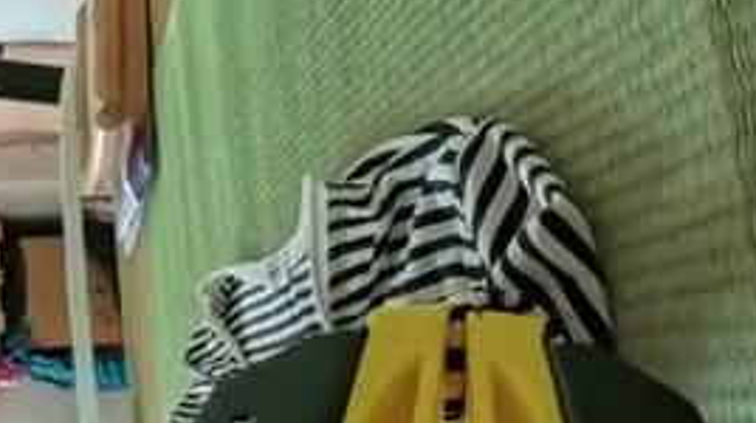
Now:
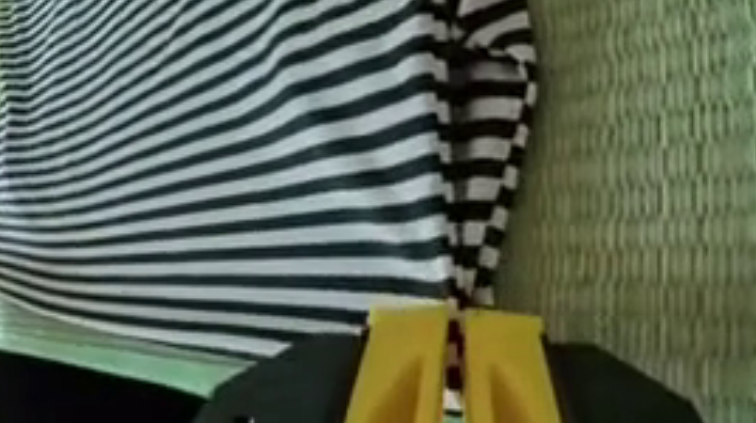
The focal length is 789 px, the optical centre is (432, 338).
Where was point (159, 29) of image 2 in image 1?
out of view
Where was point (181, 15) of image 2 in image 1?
out of view
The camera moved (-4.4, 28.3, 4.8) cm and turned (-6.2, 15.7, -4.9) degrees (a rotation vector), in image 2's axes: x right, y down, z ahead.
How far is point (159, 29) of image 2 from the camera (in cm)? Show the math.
In image 1: out of view, so can't triangulate
Depth ≈ 39.1 cm
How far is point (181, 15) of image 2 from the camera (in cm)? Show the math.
In image 1: out of view, so can't triangulate
Depth ≈ 36.7 cm
